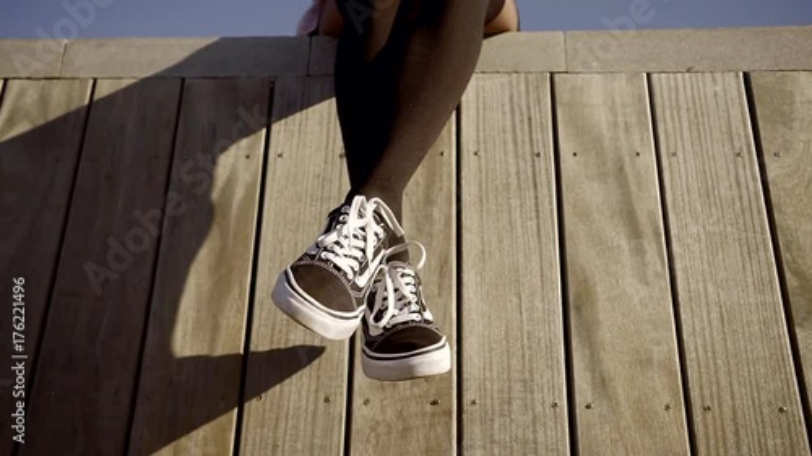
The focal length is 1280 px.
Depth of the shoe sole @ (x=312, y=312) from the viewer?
1.31 metres
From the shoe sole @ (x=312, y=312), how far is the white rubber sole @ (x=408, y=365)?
0.13 metres
